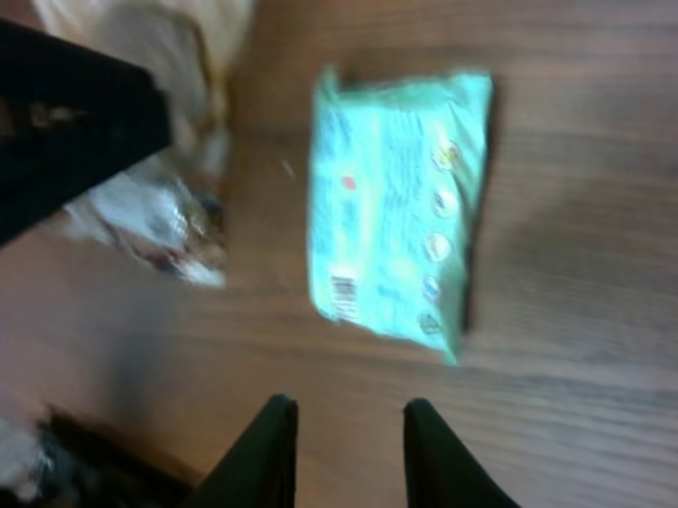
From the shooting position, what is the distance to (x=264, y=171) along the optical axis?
257mm

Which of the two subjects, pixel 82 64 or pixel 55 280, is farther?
pixel 55 280

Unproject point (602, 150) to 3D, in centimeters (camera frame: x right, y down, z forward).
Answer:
(10.0, -3.9, 16.7)

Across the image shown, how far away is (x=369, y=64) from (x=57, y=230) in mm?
319

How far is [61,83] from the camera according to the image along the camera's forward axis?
11.0 centimetres

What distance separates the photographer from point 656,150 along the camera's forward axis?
15.8 centimetres

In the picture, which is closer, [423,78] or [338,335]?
[423,78]

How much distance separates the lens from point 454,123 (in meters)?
0.165

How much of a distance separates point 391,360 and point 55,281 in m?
0.334

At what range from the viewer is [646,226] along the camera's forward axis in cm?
16.6

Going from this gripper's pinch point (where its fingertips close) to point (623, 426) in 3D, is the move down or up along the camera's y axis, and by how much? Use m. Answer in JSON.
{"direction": "down", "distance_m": 0.040}

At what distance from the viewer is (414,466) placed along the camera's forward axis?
74mm

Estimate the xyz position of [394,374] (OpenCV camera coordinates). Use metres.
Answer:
(0.031, 0.066, 0.248)

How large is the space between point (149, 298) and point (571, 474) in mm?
298

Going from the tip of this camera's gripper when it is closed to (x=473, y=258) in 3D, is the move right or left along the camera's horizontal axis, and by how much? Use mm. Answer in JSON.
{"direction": "right", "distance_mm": 57}

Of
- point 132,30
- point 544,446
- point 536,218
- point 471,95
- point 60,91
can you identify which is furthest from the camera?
point 132,30

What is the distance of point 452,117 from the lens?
0.165 m

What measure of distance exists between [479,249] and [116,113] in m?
0.150

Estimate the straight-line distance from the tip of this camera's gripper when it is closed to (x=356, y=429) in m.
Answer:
0.194

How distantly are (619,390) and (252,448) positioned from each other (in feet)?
0.584

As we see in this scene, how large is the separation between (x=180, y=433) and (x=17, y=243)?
9.41 inches

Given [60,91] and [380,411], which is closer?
[60,91]

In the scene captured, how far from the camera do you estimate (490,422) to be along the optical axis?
0.225m

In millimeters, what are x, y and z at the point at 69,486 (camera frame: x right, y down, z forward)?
(-255, 221, 446)

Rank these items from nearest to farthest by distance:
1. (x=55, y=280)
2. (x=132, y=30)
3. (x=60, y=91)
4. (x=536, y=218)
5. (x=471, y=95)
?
(x=60, y=91) < (x=471, y=95) < (x=536, y=218) < (x=132, y=30) < (x=55, y=280)

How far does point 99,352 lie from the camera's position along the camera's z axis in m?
0.417

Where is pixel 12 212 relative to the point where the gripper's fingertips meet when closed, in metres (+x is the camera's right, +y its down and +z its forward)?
(-0.082, -0.044, 0.017)
